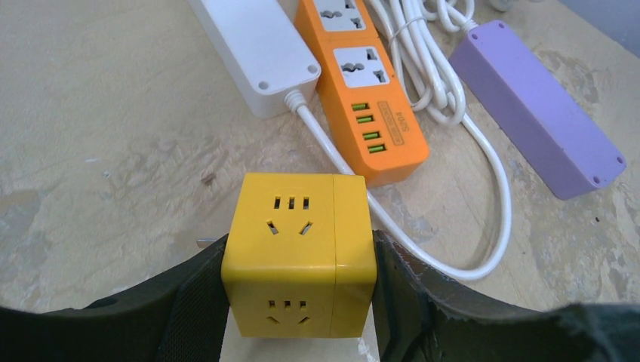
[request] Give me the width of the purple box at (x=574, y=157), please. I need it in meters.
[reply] 0.058 m
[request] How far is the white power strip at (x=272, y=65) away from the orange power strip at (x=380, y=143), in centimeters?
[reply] 8.6 cm
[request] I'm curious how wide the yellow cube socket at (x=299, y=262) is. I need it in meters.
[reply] 0.056 m
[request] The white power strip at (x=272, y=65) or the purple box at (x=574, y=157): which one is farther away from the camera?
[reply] the purple box
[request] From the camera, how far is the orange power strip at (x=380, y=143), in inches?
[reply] 8.2 in
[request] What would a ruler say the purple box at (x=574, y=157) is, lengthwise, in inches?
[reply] 6.1 in
